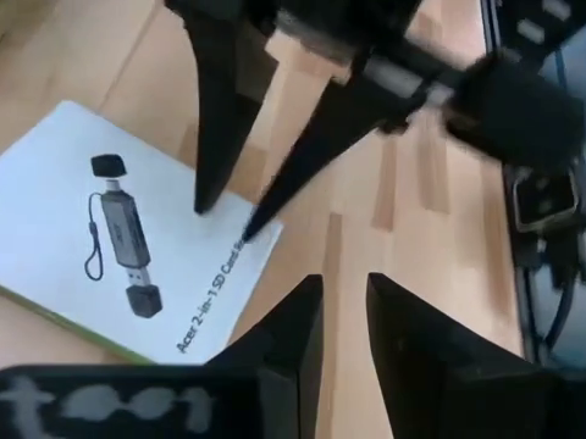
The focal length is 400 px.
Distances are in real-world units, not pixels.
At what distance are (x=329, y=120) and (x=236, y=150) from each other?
0.147 feet

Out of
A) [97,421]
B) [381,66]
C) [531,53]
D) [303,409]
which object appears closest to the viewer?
[97,421]

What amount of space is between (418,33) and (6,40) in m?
0.309

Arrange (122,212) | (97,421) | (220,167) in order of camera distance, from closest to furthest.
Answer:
(97,421)
(220,167)
(122,212)

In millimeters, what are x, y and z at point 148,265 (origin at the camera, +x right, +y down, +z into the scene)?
(-65, 21, 180)

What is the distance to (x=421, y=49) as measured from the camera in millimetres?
132

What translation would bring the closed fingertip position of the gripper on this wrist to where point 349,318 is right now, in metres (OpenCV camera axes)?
(0.015, 0.033, 0.100)

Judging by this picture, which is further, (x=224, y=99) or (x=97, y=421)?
(x=224, y=99)

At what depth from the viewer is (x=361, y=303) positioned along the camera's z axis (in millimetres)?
216

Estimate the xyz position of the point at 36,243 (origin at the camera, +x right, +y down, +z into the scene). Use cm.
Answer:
(-10.6, 1.0, 16.8)

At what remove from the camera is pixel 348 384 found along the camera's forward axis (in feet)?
0.636

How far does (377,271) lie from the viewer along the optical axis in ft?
0.749

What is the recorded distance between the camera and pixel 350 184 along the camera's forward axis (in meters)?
0.249

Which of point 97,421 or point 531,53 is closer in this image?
point 97,421

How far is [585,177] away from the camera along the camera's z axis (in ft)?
0.822

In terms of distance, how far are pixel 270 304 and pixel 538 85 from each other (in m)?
0.145

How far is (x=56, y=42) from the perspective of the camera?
21.7 cm

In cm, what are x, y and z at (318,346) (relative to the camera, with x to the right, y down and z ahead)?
(0.5, 2.4, 7.5)

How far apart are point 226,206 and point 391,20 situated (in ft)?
0.381

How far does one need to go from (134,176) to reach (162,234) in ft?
0.103

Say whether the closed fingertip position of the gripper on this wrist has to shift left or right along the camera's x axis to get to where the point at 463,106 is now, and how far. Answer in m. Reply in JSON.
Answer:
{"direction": "right", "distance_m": 0.040}

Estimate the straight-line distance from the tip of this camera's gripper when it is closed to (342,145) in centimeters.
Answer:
5.7

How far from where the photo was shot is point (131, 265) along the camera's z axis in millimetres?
178

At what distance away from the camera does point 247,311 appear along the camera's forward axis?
7.54 inches

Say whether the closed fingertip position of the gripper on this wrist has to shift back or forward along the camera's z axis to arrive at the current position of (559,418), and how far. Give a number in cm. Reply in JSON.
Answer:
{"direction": "back", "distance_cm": 7.4}

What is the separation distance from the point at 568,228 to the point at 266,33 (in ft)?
0.727

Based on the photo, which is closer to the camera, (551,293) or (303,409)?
(303,409)
